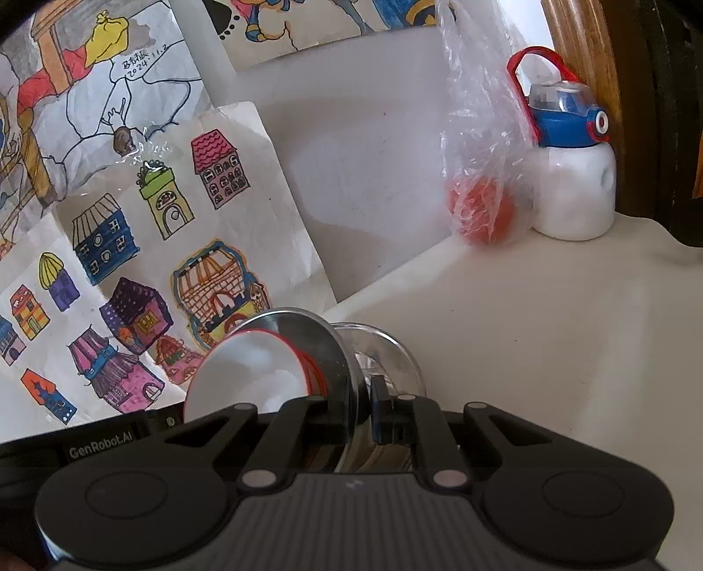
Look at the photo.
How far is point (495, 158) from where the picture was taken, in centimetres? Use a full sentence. The distance between the lens and point (495, 158) is 23.3 centimetres.
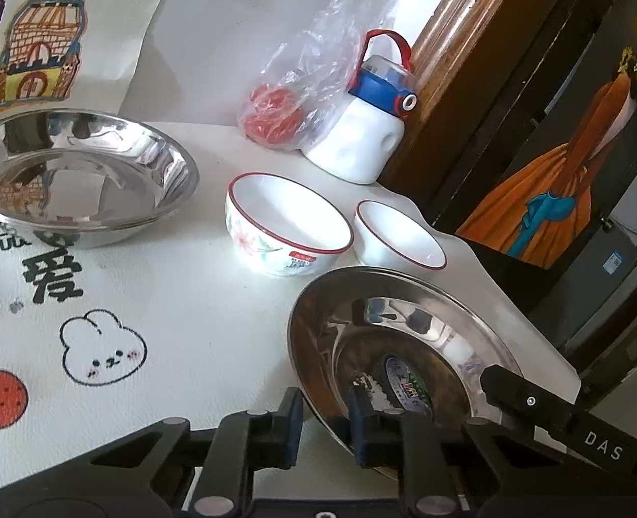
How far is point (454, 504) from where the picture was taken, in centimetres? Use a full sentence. The distance between the lens and point (454, 504) is 5.3 centimetres.
